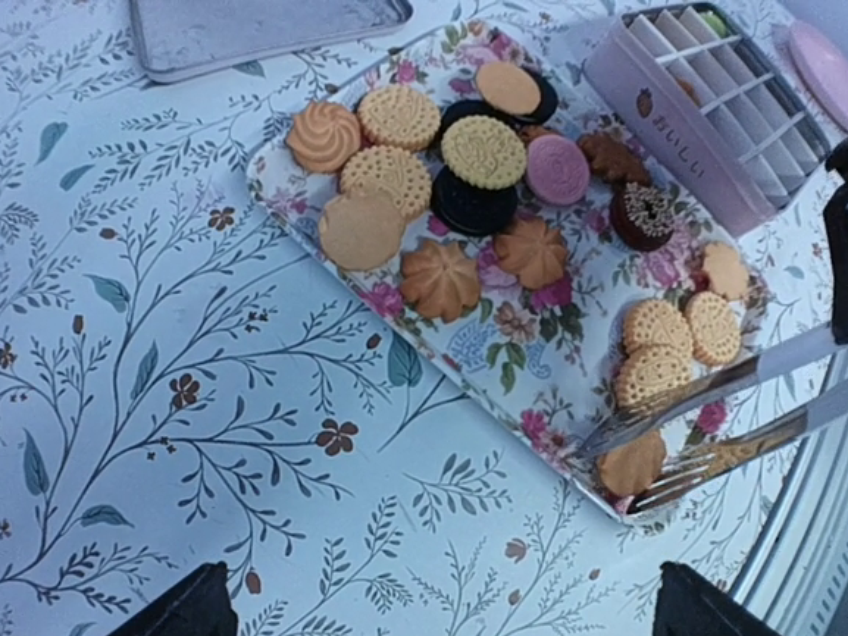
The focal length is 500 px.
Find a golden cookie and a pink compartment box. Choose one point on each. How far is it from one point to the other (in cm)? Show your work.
Golden cookie: at (393, 169), depth ≈ 25.0 cm
Pink compartment box: at (742, 143), depth ≈ 29.6 cm
Difference across the image ≈ 24.8 cm
Depth difference = 29.6 − 25.0 = 4.6 cm
Straight-line distance = √(difference across the image² + depth difference²) = √(24.8² + 4.6²) = 25.2 cm
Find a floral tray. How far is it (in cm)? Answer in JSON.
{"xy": [537, 353], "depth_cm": 25.9}
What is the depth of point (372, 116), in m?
0.26
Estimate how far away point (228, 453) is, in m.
0.21
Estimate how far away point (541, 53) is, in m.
0.33
